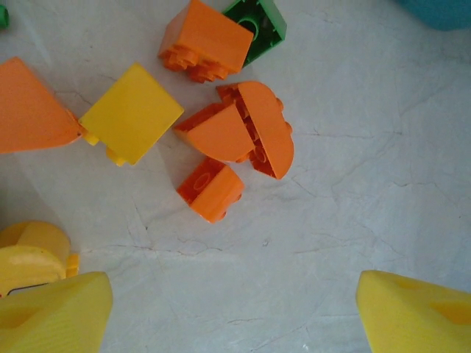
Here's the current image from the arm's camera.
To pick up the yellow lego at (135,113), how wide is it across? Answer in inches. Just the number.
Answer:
1.5
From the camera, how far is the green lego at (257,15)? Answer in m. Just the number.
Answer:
0.159
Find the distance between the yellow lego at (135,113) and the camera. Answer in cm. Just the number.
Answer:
13.6
